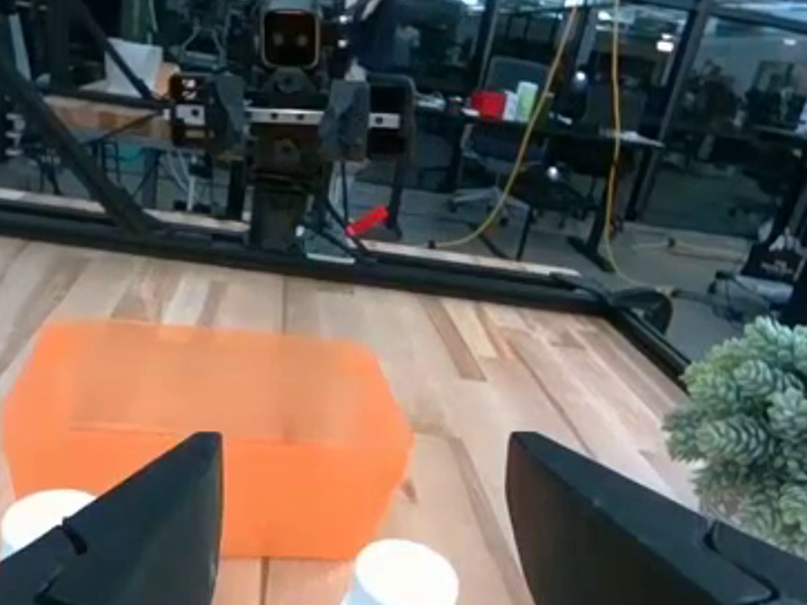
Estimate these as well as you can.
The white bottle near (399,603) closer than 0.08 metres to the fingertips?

nope

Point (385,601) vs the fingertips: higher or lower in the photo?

lower

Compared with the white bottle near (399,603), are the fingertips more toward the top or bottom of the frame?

top

